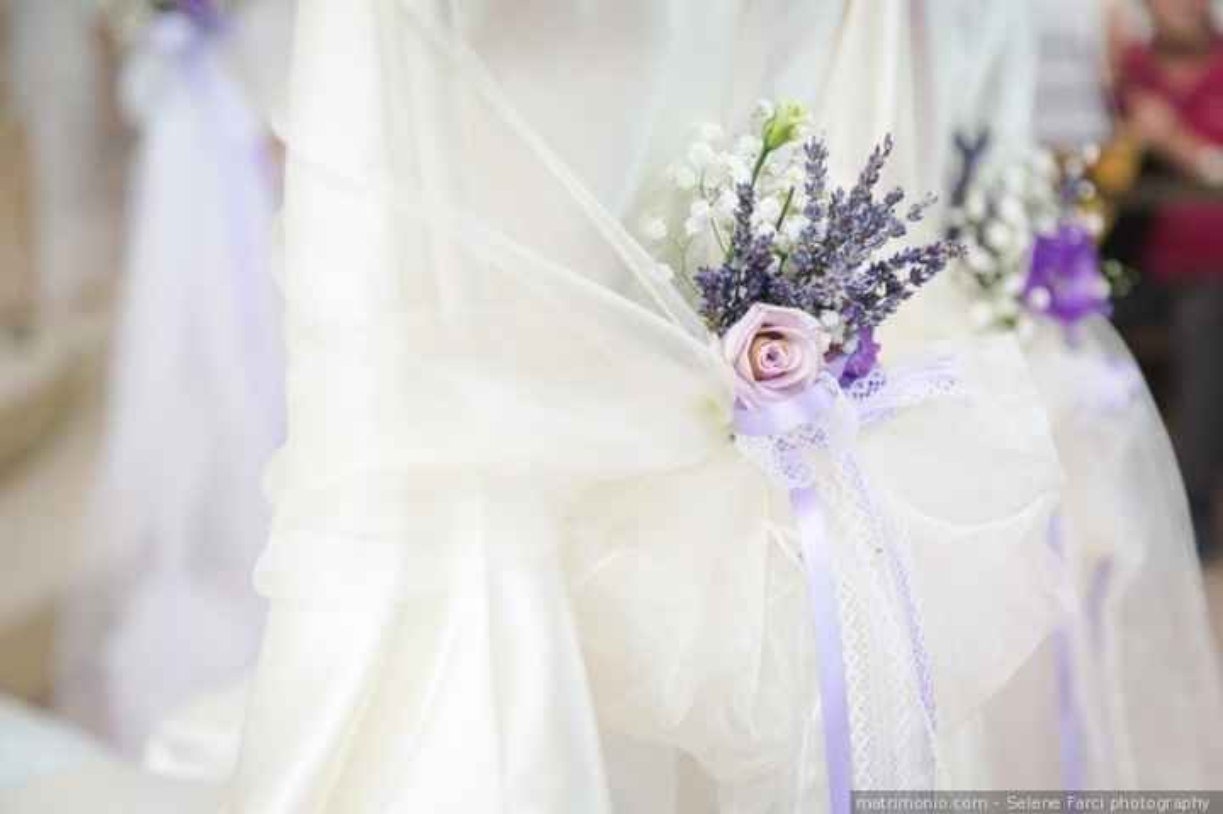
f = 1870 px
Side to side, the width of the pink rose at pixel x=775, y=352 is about 0.054 m.
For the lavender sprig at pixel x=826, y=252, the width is 0.139 m.
